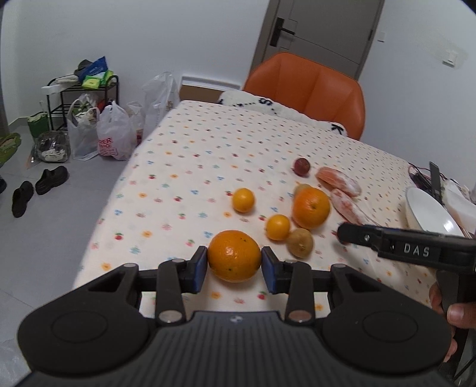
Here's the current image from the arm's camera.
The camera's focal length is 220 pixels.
### Depth check: which is nearer the camera, the spot at pixel (74, 146) or the tablecloth at pixel (184, 143)?
The tablecloth at pixel (184, 143).

### Depth check: which is nearer the camera, the spot at pixel (145, 229) or the spot at pixel (72, 74)?
The spot at pixel (145, 229).

### Depth check: which is nearer the camera, the spot at pixel (69, 119) or the spot at pixel (362, 66)?
The spot at pixel (69, 119).

### Given 480 mm, is the spot at pixel (102, 134) nearer the camera than that? (Y/N)
N.

### How far away does the spot at pixel (99, 171) sit from the point where this was shot (mm)?
1264 mm.

